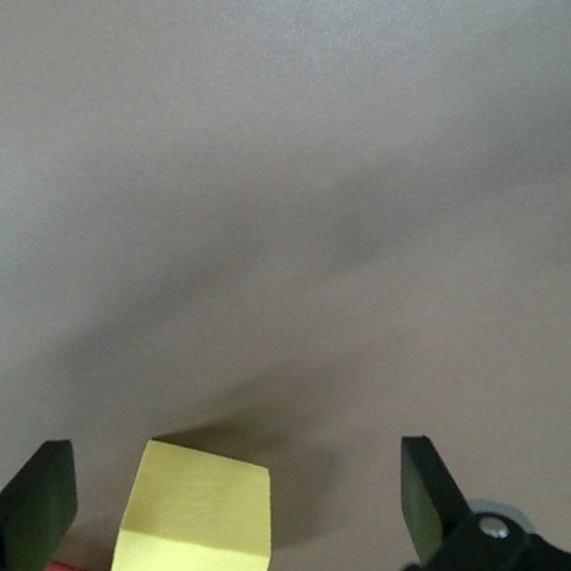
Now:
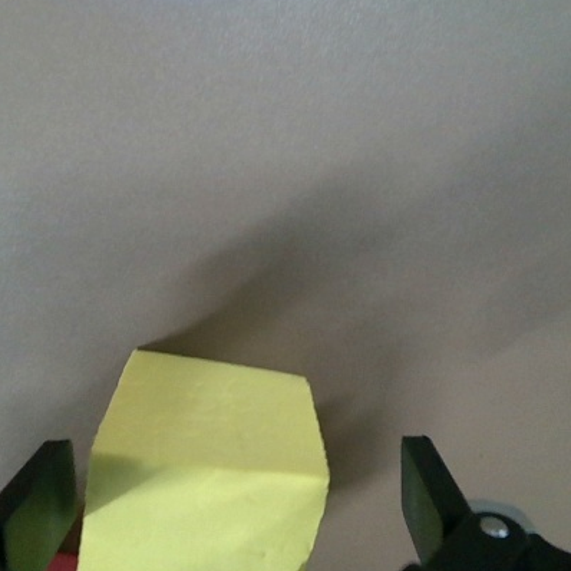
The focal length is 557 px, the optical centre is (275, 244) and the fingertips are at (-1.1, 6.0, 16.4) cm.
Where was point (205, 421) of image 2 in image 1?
[195, 506]
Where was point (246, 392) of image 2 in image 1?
[224, 481]
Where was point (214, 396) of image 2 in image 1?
[202, 484]
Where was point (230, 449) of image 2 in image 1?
[208, 531]
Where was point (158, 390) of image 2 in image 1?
[165, 478]
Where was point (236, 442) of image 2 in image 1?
[213, 525]
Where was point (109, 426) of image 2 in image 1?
[131, 509]
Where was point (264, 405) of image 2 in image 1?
[235, 494]
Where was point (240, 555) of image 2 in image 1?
out of view
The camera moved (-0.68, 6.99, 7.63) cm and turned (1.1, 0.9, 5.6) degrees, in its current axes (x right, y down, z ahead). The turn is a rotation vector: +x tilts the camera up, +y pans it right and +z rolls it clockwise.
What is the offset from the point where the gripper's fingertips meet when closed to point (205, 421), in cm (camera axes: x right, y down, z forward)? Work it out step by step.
In image 1: (195, 506)
Lens distortion: small
Without the rotation = (195, 506) rotated by (-1.1, -0.9, -5.6) degrees = (212, 527)
Disparity in y = 527 - 421 = 106 px
Pixels from centre = 527 - 244 = 283 px
Depth = (focal length * move down - pixels from centre * move ahead) / disparity = (557 * 6.99 - 283 * 7.63) / 106 = (3893.43 - 2159.29) / 106 = 1734.14 / 106 = 16.4 cm
Right of the camera = (x - centre x) * depth / focal length = (205 - 275) * 16.4 / 557 = -2.1 cm
Down from the camera = (y - centre y) * depth / focal length = (421 - 244) * 16.4 / 557 = 5.2 cm
Offset = (right, down, depth) - fingertips = (-2.1, 5.2, 16.4) - (-1.1, 6.0, 16.4) = (-1.0, -0.8, 0.0) cm
Is that point where the fingertips would close? yes
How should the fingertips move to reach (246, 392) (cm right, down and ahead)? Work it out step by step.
In image 1: (224, 481)
Lens distortion: small
Without the rotation = (224, 481) rotated by (-1.1, -0.9, -5.6) degrees = (239, 498)
Disparity in y = 498 - 392 = 106 px
Pixels from centre = 498 - 244 = 254 px
Depth = (focal length * move down - pixels from centre * move ahead) / disparity = (557 * 6.99 - 254 * 7.63) / 106 = (3893.43 - 1938.02) / 106 = 1955.41 / 106 = 18.4 cm
Right of the camera = (x - centre x) * depth / focal length = (246 - 275) * 18.4 / 557 = -1.0 cm
Down from the camera = (y - centre y) * depth / focal length = (392 - 244) * 18.4 / 557 = 4.9 cm
Offset = (right, down, depth) - fingertips = (-1.0, 4.9, 18.4) - (-1.1, 6.0, 16.4) = (0.1, -1.1, 2.0) cm
Is that point where the fingertips would close? no
